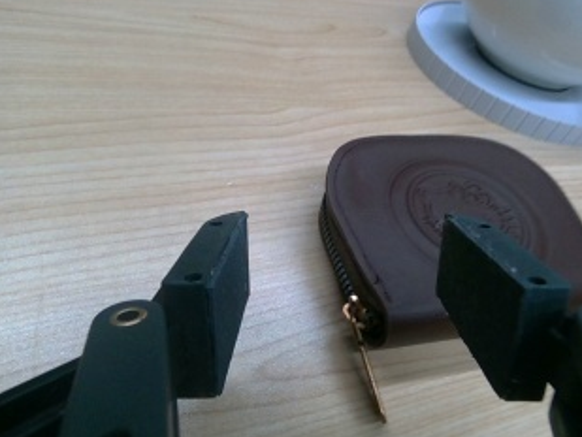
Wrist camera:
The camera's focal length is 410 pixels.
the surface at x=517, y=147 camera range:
242 millimetres.
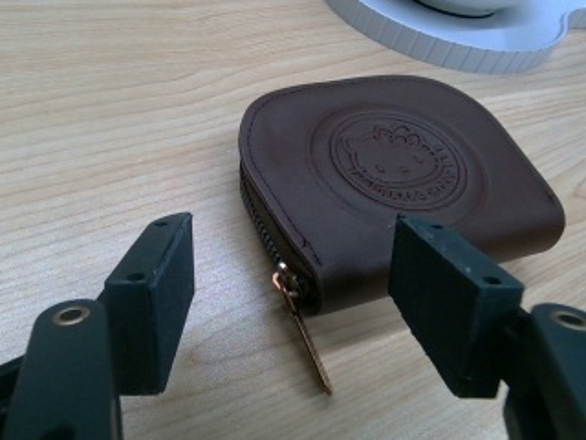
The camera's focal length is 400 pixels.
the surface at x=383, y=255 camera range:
122 millimetres.
